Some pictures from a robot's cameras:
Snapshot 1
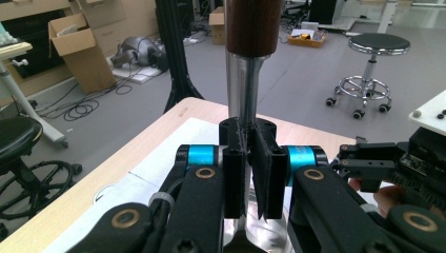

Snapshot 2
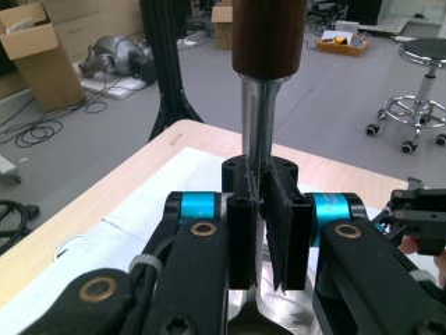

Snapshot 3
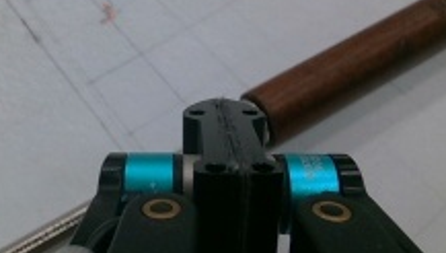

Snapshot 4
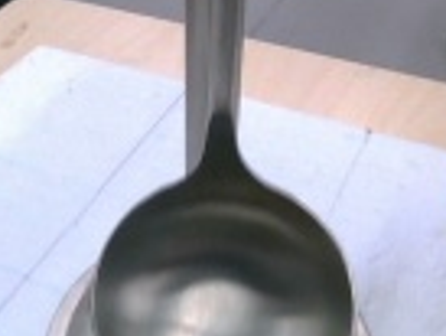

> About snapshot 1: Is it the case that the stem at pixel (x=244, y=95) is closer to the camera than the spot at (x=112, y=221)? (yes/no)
no
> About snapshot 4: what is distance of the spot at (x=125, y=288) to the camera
about 0.19 m
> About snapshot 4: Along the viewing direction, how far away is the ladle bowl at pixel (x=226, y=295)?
about 0.20 m
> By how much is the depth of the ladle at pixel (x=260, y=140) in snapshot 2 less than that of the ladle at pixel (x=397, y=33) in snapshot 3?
0.05 m
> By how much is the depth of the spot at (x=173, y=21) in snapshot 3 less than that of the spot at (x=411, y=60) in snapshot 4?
1.55 m
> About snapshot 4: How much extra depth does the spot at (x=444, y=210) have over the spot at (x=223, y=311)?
about 0.21 m
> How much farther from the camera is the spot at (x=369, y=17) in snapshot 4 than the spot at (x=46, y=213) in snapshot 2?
0.53 m
